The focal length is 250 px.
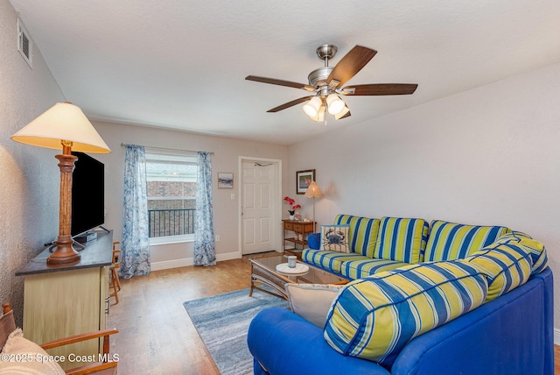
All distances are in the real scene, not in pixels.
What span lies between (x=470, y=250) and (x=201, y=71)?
2925mm

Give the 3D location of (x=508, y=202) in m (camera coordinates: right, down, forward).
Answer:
(2.14, 0.14, 2.31)

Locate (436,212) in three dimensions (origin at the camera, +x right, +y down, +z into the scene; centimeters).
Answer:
(181, 29, 286)

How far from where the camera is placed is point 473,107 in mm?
2543

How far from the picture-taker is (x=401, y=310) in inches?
29.2

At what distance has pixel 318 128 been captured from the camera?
4062mm

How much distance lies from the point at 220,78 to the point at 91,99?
1.64m

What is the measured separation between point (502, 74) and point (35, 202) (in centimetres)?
393

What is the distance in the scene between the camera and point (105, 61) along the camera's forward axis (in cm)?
202

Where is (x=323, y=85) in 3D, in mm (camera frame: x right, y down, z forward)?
(319, -750, 1819)

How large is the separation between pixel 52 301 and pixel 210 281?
2.33 metres

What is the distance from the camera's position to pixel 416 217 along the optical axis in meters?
3.06

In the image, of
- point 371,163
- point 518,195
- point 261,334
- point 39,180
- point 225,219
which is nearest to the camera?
point 261,334

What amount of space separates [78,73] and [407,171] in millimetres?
3629

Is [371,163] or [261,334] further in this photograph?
[371,163]

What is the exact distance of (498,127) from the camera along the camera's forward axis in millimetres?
2375

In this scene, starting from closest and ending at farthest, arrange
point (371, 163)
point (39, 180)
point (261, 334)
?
point (261, 334) → point (39, 180) → point (371, 163)

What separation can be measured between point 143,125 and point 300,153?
283 cm

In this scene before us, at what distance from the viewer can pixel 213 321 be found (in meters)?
2.40

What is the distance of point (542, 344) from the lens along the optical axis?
136cm

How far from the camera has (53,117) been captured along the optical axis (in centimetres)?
131

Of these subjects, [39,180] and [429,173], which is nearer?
[39,180]

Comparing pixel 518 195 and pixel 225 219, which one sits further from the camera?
pixel 225 219
